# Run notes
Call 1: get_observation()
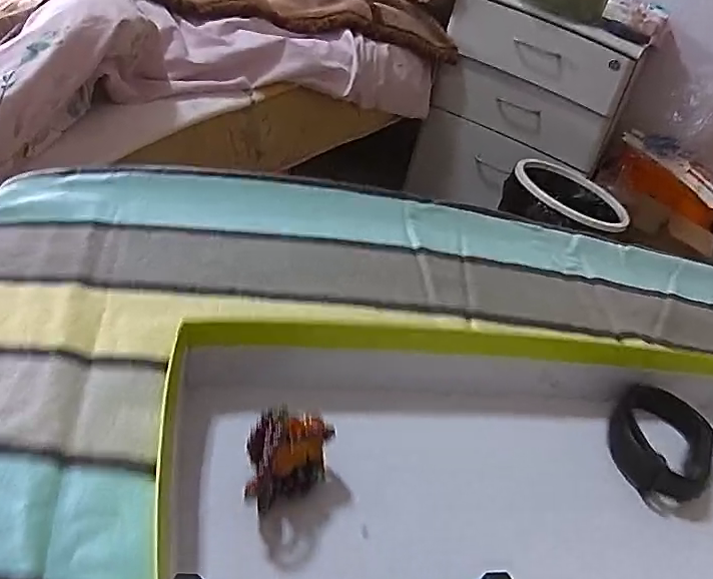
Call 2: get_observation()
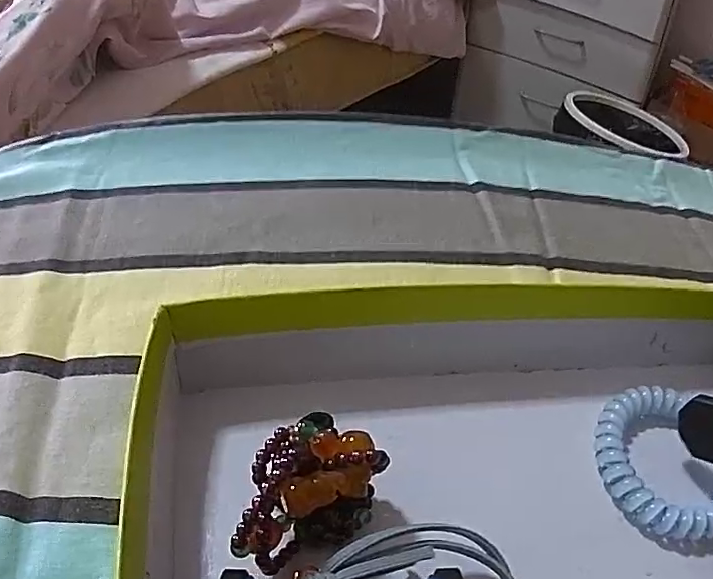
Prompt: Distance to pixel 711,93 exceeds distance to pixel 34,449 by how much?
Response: 1039 mm

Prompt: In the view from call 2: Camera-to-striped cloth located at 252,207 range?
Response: 249 mm

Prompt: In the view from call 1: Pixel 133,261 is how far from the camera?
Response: 291 mm

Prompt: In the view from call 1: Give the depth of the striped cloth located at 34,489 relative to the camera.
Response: 178 mm

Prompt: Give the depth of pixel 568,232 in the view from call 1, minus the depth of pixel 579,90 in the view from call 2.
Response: -758 mm

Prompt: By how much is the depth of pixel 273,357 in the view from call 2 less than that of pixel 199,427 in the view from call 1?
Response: 46 mm

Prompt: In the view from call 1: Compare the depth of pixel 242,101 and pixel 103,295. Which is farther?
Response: pixel 242,101

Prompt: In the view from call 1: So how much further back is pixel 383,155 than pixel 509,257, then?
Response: 1141 mm

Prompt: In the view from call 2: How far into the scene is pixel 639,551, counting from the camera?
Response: 142 mm

